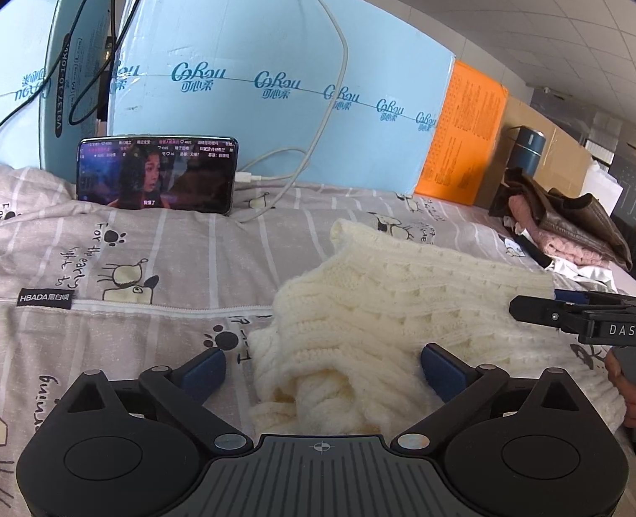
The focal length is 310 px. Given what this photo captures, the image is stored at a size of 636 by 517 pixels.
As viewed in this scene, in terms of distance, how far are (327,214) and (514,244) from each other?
12.40 inches

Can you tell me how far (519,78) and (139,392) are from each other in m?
6.555

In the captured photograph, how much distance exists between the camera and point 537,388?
0.226 ft

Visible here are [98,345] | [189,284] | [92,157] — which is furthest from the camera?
[92,157]

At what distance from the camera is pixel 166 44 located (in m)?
0.215

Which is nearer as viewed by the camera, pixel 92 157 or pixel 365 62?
pixel 92 157

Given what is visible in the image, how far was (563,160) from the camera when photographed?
1.995 ft

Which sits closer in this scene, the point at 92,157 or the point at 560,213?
the point at 92,157

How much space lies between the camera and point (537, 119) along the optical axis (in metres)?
0.546

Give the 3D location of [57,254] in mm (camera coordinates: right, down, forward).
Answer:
(-196, -6, 176)

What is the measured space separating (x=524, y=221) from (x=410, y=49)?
33.0 cm

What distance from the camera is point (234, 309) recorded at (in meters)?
0.183

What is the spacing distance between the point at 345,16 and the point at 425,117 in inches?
8.40

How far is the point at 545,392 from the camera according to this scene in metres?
0.066

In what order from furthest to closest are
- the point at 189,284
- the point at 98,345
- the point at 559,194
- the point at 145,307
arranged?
the point at 559,194
the point at 189,284
the point at 145,307
the point at 98,345

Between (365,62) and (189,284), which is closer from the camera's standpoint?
(189,284)

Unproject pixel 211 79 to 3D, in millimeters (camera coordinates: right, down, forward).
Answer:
(-104, -176, 259)

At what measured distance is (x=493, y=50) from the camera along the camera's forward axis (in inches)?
142.56

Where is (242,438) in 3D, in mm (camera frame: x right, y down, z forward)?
(-17, 40, 61)

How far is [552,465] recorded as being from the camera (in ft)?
0.129

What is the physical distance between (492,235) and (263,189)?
0.315 metres

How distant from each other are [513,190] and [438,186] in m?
0.155

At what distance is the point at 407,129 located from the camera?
0.432 m
